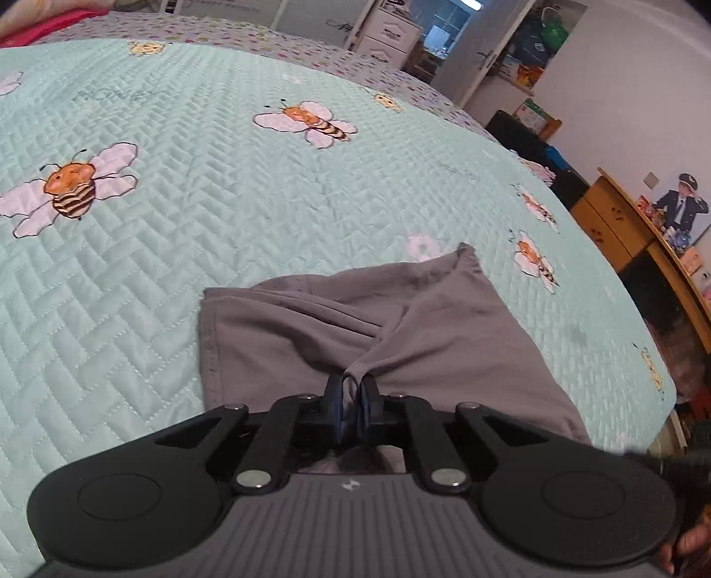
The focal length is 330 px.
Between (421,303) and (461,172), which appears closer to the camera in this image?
(421,303)

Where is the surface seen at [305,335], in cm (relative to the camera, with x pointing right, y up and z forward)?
(-2.1, -1.6, 16.8)

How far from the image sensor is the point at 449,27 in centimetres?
287.7

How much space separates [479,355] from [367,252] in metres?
0.128

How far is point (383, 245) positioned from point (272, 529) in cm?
26.9

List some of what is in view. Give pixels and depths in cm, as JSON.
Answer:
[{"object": "grey garment", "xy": [391, 320], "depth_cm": 20.5}]

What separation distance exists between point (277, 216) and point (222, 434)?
0.213m

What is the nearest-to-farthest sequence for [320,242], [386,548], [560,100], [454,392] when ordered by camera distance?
[386,548], [454,392], [320,242], [560,100]

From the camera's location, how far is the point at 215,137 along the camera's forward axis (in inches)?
12.00

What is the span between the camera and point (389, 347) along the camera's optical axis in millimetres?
182

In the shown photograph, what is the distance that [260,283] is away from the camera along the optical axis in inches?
7.84

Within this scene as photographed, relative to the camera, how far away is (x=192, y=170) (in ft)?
0.838

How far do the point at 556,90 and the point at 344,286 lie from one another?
2.840 meters

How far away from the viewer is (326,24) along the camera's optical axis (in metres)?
1.709

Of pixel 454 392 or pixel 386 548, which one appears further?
pixel 454 392

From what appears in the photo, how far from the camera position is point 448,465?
6.5 centimetres

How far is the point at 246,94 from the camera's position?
0.418m

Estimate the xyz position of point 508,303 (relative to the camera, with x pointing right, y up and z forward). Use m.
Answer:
(0.175, 0.001, 0.330)
